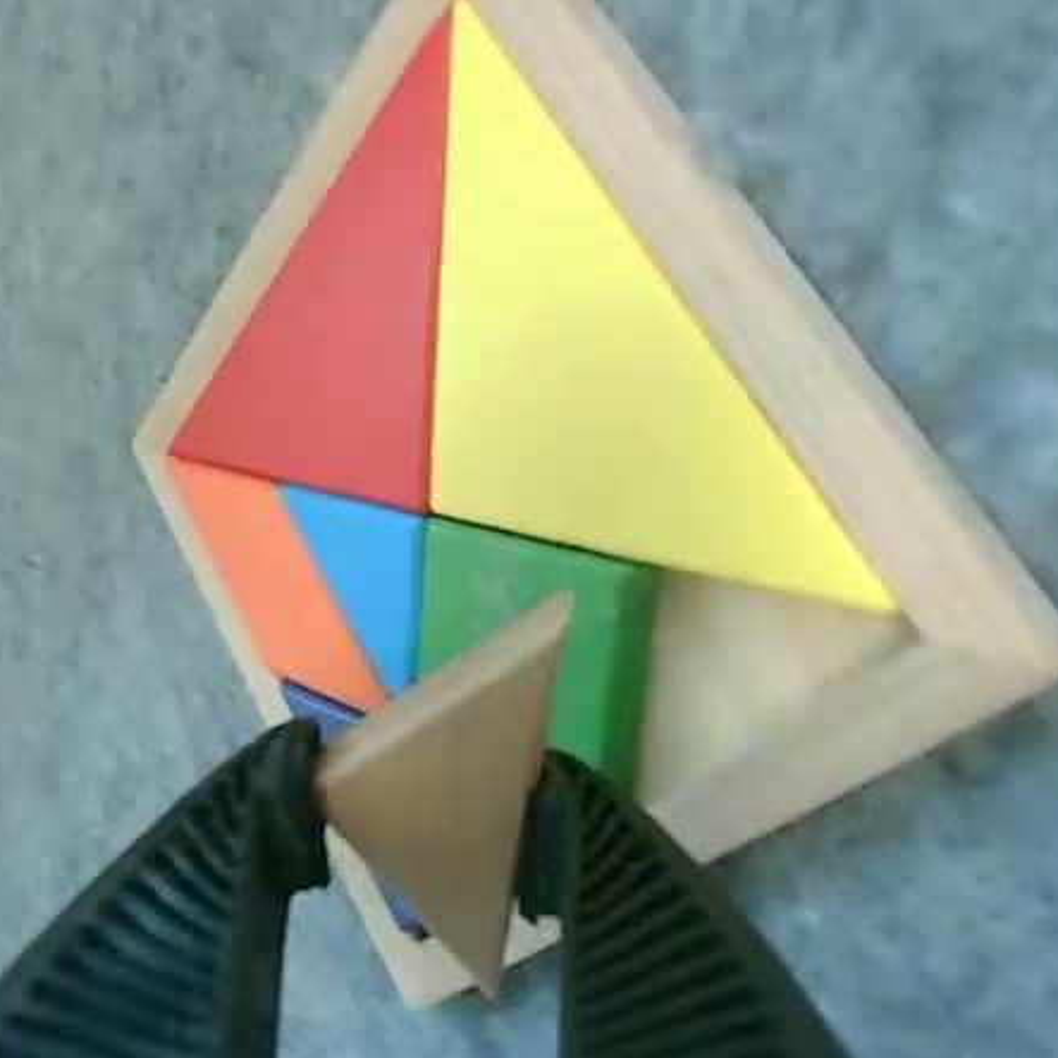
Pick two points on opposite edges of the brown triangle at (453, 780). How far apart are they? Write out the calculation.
Actual size ≈ 2.2 cm
Opposite edges: (323, 755), (527, 794)
Apparent size = √((527 − 323)² + (794 − 755)²) = 208 px
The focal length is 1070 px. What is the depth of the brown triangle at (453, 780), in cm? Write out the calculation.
Distance from the camera = focal length × actual size ÷ apparent size = 1070 × 2.2 ÷ 208 = 11.3 cm
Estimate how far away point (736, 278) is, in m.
0.121
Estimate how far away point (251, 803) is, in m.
0.107
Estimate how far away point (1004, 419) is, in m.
0.112
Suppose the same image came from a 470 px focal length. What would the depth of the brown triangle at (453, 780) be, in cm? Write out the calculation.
Distance from the camera = focal length × actual size ÷ apparent size = 470 × 2.2 ÷ 208 = 5.0 cm
